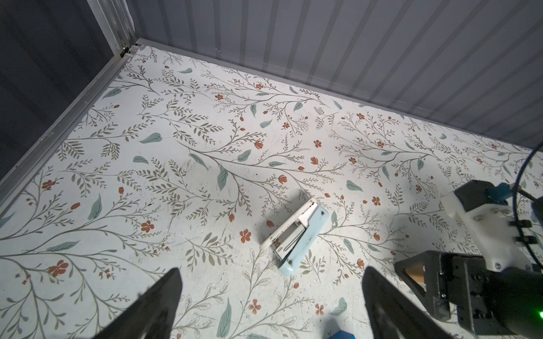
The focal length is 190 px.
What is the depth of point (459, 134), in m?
0.48
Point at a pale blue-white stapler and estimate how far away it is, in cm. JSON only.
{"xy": [293, 238], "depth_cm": 25.3}
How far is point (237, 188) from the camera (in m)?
0.30
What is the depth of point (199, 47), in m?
0.45
